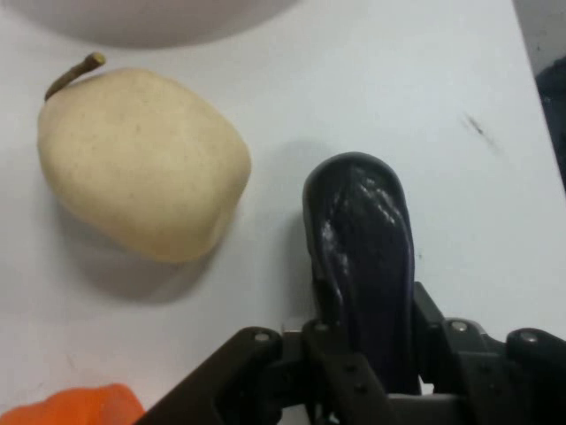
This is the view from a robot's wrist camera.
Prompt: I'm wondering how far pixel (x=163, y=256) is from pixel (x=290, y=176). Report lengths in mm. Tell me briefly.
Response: The vector from pixel (x=290, y=176) to pixel (x=163, y=256) has a length of 75 millimeters.

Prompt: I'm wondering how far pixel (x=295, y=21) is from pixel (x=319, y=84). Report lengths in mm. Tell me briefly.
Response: The vector from pixel (x=319, y=84) to pixel (x=295, y=21) has a length of 35 millimeters.

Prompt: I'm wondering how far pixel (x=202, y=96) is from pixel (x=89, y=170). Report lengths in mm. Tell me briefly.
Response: The vector from pixel (x=89, y=170) to pixel (x=202, y=96) has a length of 86 millimeters.

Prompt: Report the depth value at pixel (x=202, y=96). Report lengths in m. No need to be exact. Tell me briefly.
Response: Pixel (x=202, y=96) lies at roughly 0.26 meters from the camera.

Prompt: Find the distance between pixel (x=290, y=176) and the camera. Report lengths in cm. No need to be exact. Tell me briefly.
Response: Pixel (x=290, y=176) appears at a camera distance of 26 centimeters.

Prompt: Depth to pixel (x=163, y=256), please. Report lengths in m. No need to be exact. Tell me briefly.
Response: The estimated depth of pixel (x=163, y=256) from the camera is 0.21 meters.

